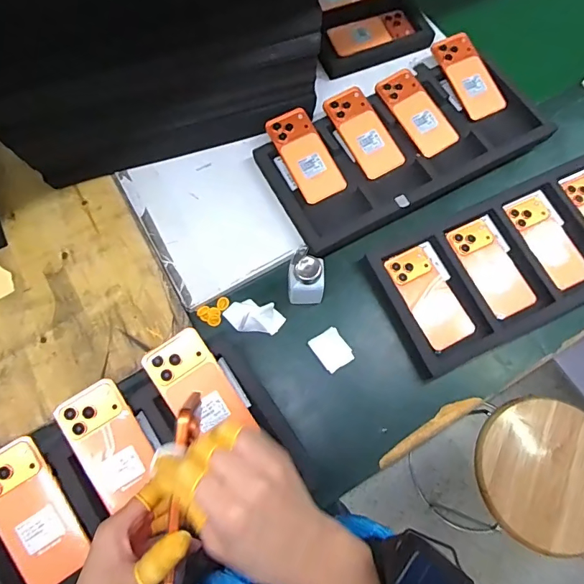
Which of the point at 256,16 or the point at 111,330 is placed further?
the point at 111,330

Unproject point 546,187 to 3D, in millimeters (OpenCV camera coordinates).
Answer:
(482, -198, 809)

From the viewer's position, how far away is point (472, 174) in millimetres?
775

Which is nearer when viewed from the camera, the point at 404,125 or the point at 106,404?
the point at 106,404

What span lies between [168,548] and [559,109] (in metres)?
1.033

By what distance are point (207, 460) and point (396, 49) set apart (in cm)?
91.1

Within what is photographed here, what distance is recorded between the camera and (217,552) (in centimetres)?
28.1

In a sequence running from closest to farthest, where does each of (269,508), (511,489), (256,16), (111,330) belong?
(269,508) → (256,16) → (111,330) → (511,489)

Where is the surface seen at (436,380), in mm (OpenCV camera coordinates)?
(238, 146, 709)

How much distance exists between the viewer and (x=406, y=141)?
79.1 centimetres

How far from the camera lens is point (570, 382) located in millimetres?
1493

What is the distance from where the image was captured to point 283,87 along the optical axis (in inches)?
28.65

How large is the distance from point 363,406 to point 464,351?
19.2 cm

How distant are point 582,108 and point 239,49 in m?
0.731

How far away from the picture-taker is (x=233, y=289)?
0.720 meters

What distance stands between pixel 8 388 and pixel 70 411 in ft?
0.838

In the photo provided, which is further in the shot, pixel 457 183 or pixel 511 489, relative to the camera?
pixel 511 489

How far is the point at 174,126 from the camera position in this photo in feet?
2.481

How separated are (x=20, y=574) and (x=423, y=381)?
0.597 metres

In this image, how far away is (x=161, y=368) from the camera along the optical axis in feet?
1.792

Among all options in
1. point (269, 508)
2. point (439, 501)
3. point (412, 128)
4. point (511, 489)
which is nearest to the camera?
point (269, 508)

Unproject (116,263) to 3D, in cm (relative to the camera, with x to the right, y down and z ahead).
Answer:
(-31.3, -5.1, 75.8)

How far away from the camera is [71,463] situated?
1.745ft
